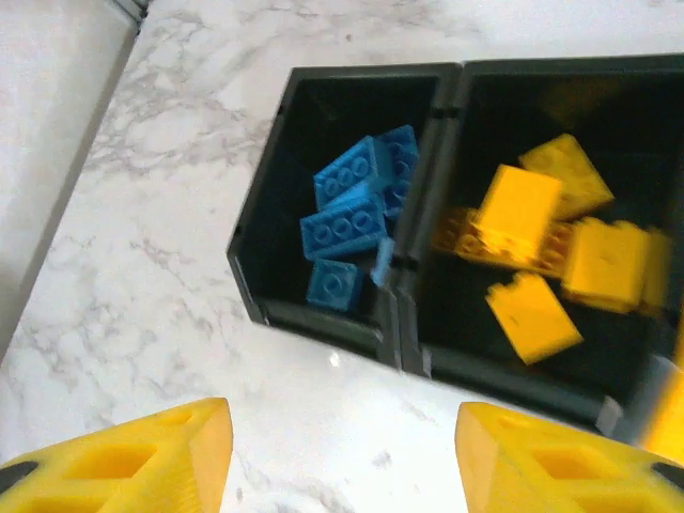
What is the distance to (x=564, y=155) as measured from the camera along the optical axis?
0.254 m

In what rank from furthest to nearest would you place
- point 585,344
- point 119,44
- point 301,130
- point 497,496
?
point 119,44 > point 301,130 > point 585,344 > point 497,496

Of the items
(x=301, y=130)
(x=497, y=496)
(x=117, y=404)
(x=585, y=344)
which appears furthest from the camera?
(x=117, y=404)

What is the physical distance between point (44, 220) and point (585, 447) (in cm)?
66.7

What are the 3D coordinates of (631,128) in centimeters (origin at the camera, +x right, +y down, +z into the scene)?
(16.2, -7.4, 23.3)

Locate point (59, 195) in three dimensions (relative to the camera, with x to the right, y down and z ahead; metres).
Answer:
(-0.388, -0.089, 0.573)

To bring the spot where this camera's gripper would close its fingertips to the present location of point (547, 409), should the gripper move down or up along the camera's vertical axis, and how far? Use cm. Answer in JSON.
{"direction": "down", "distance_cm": 4.2}

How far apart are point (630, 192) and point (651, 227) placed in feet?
0.117

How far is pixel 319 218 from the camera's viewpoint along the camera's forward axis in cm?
31.6

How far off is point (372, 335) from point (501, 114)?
0.510ft

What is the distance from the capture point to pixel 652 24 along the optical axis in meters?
0.278

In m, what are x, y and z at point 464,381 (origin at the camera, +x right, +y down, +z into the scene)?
(0.069, 0.068, 0.235)

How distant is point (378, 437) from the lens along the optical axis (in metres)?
0.279

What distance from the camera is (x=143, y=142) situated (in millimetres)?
483

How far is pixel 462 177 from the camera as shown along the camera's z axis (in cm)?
24.5

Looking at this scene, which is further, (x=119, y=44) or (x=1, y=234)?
(x=119, y=44)

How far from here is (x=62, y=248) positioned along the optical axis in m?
0.494

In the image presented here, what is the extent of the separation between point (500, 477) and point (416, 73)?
0.776 ft

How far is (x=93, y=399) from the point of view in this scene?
0.402 meters

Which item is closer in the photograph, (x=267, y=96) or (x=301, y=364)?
(x=301, y=364)

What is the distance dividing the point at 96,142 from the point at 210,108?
0.186 m

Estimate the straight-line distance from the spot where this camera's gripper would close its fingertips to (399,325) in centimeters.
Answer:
14.0

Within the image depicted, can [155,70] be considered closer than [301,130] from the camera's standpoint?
No

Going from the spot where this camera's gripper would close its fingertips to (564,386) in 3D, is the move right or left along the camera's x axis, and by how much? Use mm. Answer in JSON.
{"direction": "right", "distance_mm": 109}

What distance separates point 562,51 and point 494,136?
9.2cm

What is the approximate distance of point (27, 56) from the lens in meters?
0.513

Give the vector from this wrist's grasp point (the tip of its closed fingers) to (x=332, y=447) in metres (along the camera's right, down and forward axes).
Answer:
(-0.007, 0.094, 0.198)
